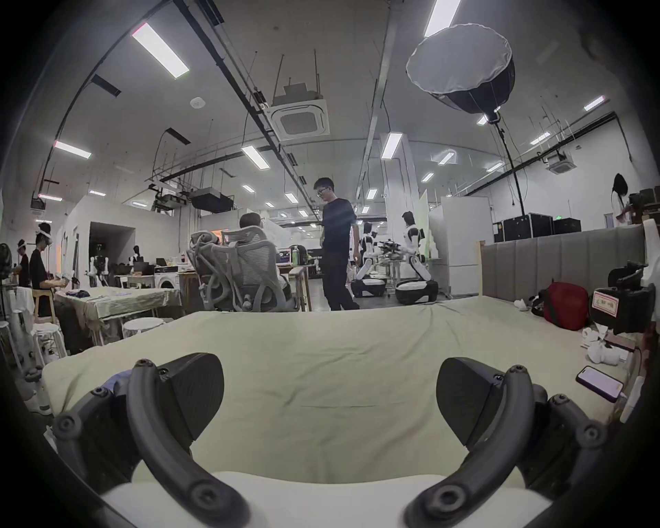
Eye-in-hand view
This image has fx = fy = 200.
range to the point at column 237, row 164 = 6.087 m
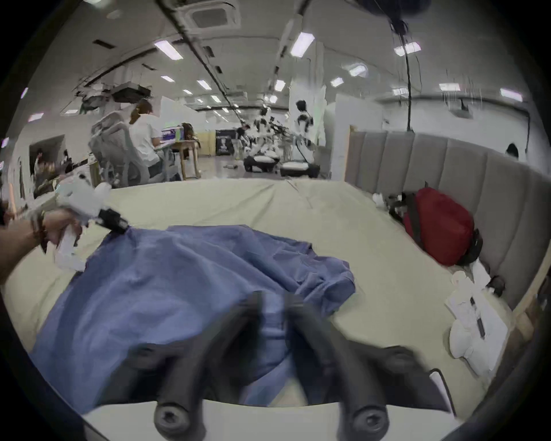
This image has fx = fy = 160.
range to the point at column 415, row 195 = 0.376 m
